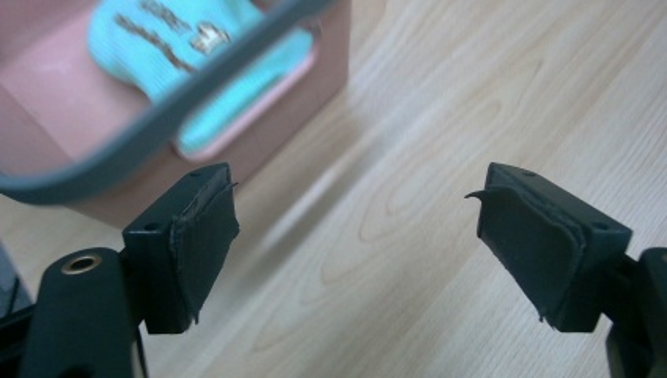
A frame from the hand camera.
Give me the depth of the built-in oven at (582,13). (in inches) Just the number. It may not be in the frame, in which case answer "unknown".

unknown

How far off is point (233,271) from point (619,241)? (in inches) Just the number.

6.8

